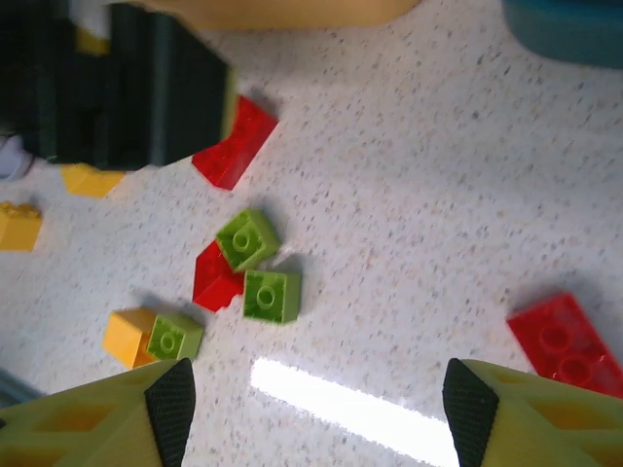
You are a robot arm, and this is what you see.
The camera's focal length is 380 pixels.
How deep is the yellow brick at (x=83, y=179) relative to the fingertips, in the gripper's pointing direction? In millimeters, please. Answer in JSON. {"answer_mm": 242}
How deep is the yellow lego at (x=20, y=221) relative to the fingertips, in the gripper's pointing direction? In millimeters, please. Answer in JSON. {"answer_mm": 277}
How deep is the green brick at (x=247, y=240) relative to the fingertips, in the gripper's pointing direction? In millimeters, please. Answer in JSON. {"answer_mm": 158}
